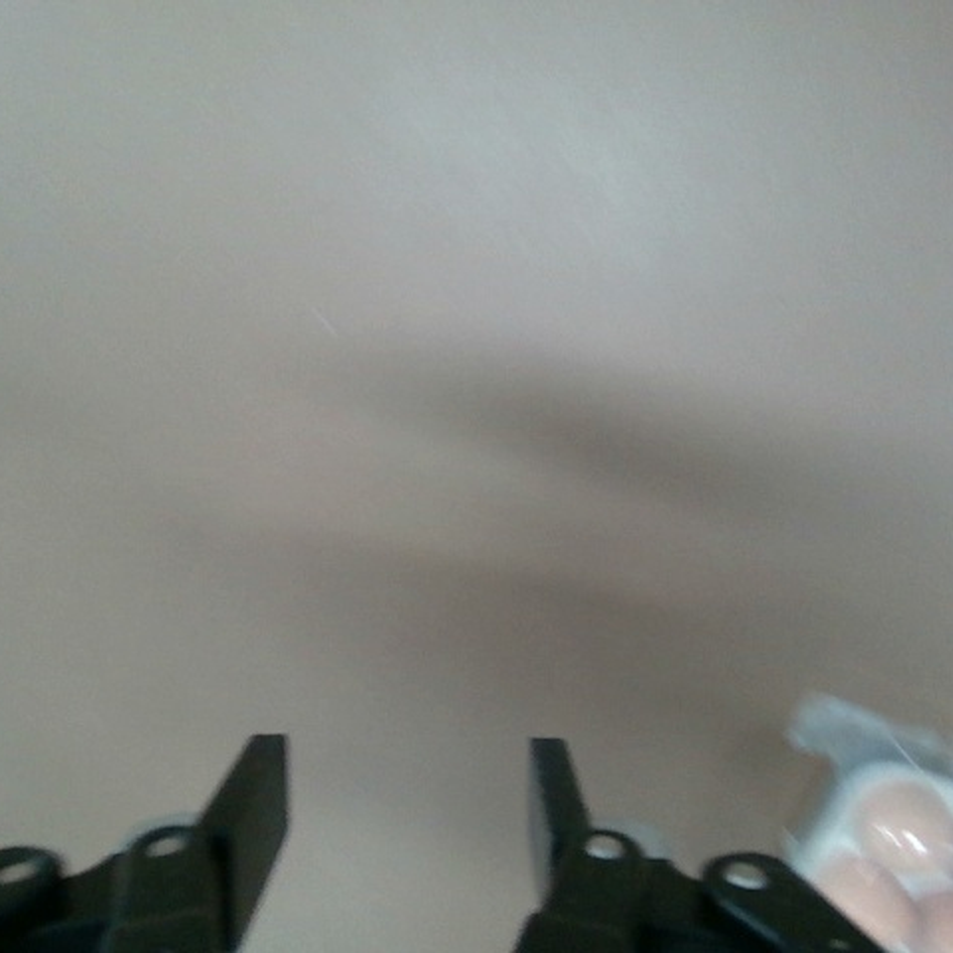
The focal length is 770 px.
L/R offset to the brown egg seen at (906, 822) from the tips? Answer in a sentence.

Laterally, the brown egg seen at (906, 822) lies away from the gripper tips by 22.6 cm to the right.

How much approach distance remains between the fingertips and the brown egg seen at (906, 822)? Answer in a sentence.

Counting only the direction the gripper points, the brown egg seen at (906, 822) is ahead of the jaw tips by 19.2 cm.

Work out whether, in its camera frame, the gripper shifts up or down to point straight at the brown egg seen at (906, 822). Answer in a sentence.

In the wrist camera frame, the gripper points at the brown egg seen at (906, 822) by going down.

